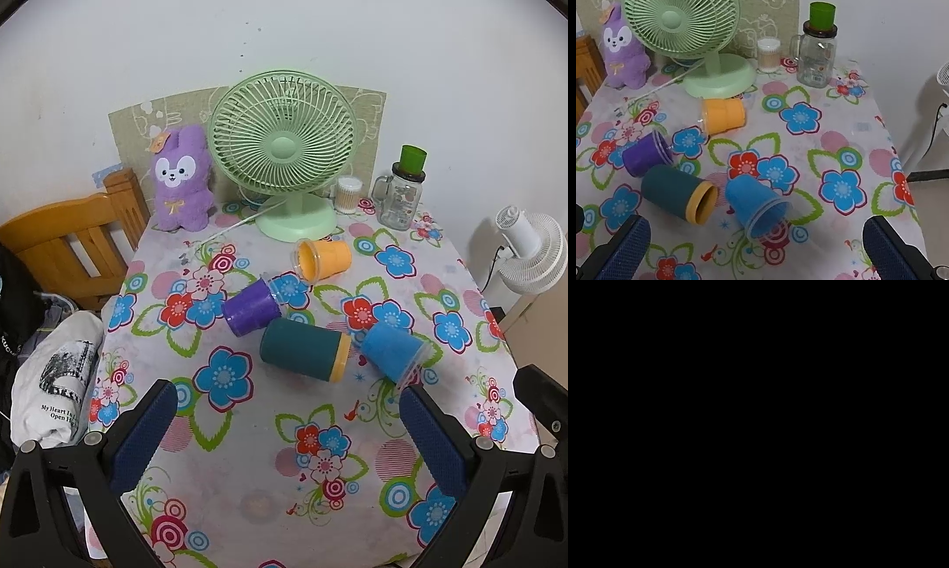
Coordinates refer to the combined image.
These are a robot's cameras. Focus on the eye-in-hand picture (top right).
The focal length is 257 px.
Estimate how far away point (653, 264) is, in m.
0.327
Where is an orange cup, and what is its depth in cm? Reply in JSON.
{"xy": [723, 114], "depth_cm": 45.0}
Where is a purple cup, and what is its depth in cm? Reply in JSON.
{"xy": [646, 154], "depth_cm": 39.0}
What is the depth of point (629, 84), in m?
0.594
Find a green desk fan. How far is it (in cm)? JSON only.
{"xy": [684, 22], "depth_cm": 37.4}
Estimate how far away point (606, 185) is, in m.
0.419
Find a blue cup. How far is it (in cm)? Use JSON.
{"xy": [759, 204], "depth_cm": 31.5}
